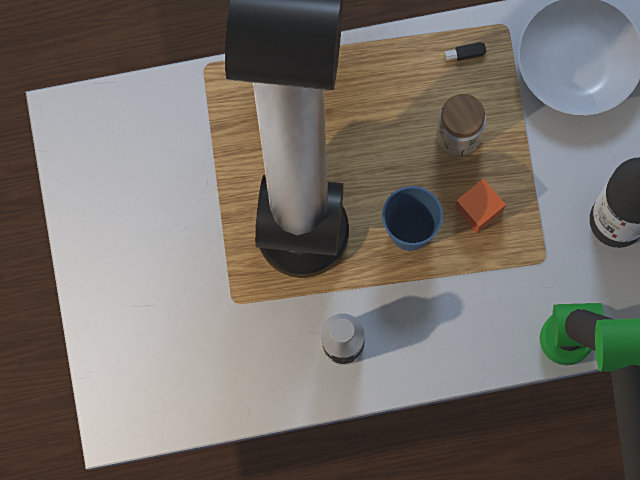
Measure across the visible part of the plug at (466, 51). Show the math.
Actual size ~ 5.6 cm
Edge pixels: (445, 56), (485, 48)
Apparent size = sqrt((485 - 445)**2 + (56 - 48)**2) = 41 px
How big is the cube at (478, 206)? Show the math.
Actual size ~ 5.2 cm
Edge pixels: (464, 218), (495, 193)
Apparent size = sqrt((495 - 464)**2 + (218 - 193)**2) = 40 px
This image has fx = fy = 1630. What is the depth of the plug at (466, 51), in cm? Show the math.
Depth = focal length * actual size / apparent size = 1630 * 5.6 / 41 = 222.6 cm
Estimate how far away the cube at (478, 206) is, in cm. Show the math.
Depth = focal length * actual size / apparent size = 1630 * 5.2 / 40 = 211.9 cm
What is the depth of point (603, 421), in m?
2.72
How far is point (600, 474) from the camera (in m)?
2.70
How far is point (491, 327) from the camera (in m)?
2.15
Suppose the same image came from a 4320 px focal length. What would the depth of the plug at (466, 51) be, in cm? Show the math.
Depth = focal length * actual size / apparent size = 4320 * 5.6 / 41 = 590.0 cm
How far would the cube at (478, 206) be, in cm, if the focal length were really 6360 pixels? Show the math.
Depth = focal length * actual size / apparent size = 6360 * 5.2 / 40 = 826.8 cm
